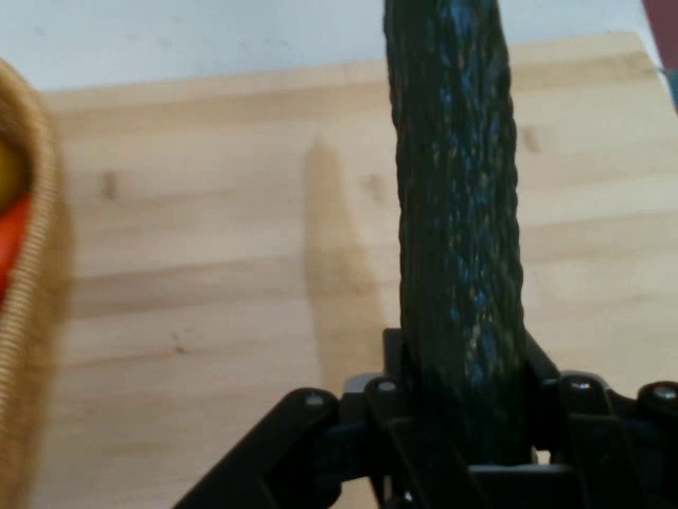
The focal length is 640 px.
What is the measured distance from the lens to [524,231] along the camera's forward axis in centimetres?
36.7

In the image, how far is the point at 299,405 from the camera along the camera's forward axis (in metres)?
0.132

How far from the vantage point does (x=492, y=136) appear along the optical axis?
0.482 ft

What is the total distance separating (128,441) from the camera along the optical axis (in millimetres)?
310

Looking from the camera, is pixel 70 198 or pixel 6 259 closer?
pixel 6 259

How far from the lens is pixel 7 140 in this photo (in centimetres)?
33.2

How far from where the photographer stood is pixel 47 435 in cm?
31.0

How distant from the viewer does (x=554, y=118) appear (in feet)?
1.338

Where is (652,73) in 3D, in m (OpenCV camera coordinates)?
(0.205, -0.118, 0.424)

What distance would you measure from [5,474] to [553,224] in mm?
296

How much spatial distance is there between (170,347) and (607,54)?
338 mm

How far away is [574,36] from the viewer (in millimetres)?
446

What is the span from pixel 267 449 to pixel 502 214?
0.074 meters

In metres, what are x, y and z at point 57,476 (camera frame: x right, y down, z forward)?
(-0.131, 0.104, 0.301)

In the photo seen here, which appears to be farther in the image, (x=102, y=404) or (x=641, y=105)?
(x=641, y=105)

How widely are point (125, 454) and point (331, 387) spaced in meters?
0.102

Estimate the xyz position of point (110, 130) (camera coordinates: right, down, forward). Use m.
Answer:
(-0.144, -0.078, 0.407)

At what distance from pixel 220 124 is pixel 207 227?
0.077 metres

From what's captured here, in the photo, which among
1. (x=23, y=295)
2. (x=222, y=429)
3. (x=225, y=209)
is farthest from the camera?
(x=225, y=209)

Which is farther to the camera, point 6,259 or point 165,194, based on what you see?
point 165,194

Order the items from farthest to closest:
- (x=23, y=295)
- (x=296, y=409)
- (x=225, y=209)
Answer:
1. (x=225, y=209)
2. (x=23, y=295)
3. (x=296, y=409)

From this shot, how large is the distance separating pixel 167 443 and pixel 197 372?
0.037 m

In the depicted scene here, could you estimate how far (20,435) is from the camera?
0.270 metres
